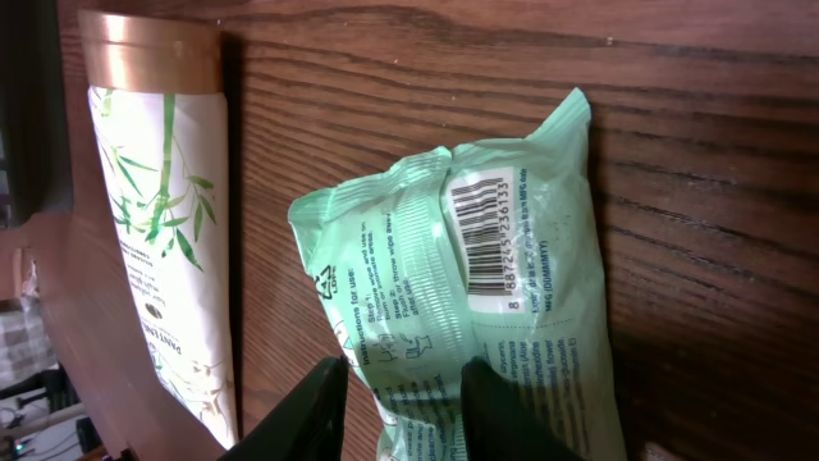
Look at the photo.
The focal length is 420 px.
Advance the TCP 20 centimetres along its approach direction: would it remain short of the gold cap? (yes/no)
no
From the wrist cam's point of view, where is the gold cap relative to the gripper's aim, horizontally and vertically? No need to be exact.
left 9 centimetres and up 7 centimetres
